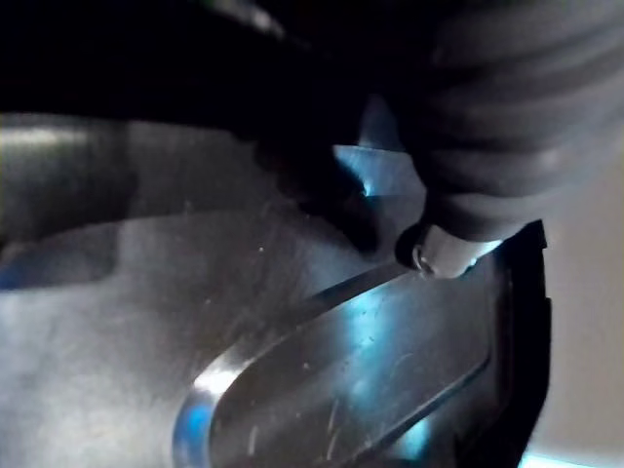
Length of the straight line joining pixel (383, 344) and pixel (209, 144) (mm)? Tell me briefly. Going straight from pixel (383, 344) to pixel (209, 144) covers 99 millimetres.
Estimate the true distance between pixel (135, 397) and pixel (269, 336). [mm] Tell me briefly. Between pixel (135, 397) and pixel (269, 336), the distance is 36 millimetres.
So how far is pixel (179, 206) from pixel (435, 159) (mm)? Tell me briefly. A string stretched from pixel (179, 206) to pixel (435, 159) would measure 60 millimetres.
